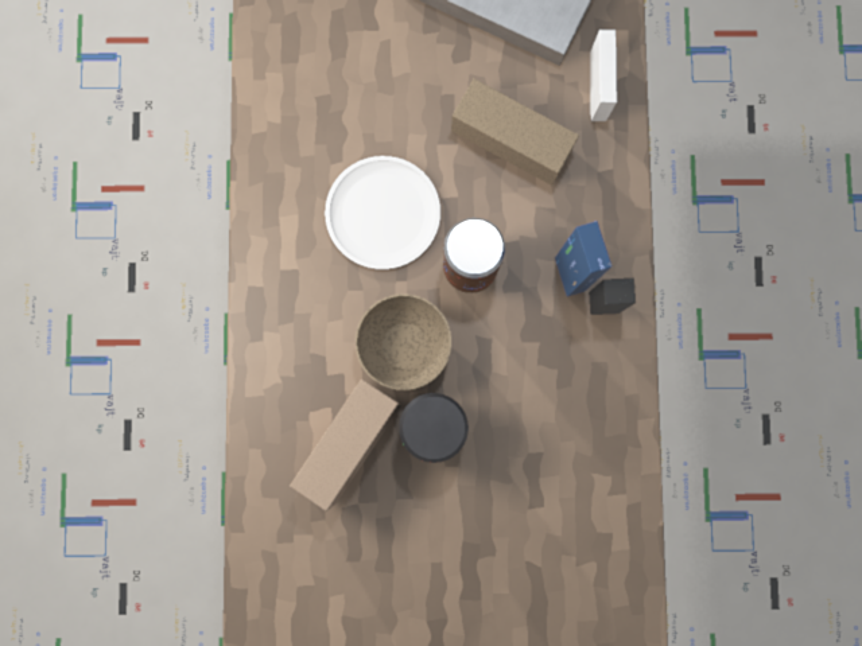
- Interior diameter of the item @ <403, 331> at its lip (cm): 10 cm
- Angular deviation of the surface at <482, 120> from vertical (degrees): 90°
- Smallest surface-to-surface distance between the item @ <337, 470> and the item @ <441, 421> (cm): 1 cm
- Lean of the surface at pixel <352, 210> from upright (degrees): 90°
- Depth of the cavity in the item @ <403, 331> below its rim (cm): 6 cm
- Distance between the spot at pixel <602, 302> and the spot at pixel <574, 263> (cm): 6 cm
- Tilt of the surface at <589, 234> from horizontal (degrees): 0°
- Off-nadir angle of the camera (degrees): 6°
